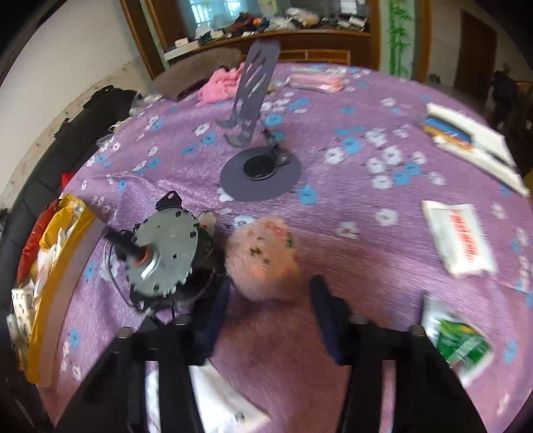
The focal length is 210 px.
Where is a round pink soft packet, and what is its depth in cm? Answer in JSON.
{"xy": [263, 258], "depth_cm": 11.3}
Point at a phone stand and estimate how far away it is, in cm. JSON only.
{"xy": [260, 173], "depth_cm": 18.7}
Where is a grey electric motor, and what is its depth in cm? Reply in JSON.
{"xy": [167, 256], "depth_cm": 10.5}
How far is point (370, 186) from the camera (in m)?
0.161
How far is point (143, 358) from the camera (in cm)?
6.1
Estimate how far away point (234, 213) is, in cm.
16.9
